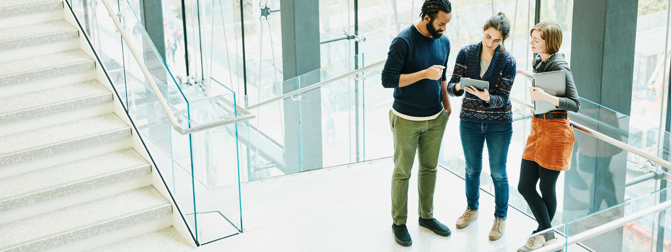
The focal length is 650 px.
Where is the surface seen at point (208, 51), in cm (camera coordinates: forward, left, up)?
(847, 166, 98)

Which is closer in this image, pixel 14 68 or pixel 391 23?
pixel 14 68

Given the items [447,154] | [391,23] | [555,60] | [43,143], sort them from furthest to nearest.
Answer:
1. [391,23]
2. [447,154]
3. [43,143]
4. [555,60]

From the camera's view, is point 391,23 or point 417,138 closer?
point 417,138

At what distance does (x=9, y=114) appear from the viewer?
446cm

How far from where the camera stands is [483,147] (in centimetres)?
427

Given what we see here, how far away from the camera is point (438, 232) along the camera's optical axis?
13.6ft

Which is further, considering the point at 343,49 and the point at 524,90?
the point at 343,49

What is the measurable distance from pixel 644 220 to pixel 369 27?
451 cm

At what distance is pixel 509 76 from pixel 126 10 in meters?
2.84

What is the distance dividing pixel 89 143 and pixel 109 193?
407mm

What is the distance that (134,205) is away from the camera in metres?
4.19

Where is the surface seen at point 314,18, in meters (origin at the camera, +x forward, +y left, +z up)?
(6.42, 0.20, 1.07)

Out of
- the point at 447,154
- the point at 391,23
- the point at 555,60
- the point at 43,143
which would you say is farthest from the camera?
the point at 391,23

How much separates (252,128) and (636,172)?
3.25 m

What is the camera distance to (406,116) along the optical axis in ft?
12.5

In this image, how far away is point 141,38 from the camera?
4.65m

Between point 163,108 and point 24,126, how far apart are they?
1139 millimetres

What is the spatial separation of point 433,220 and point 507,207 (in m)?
0.60

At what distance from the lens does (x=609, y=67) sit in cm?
442

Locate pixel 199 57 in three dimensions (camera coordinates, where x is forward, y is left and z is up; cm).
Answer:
(870, 183, 91)

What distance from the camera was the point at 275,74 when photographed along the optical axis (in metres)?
7.74

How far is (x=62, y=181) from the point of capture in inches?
164
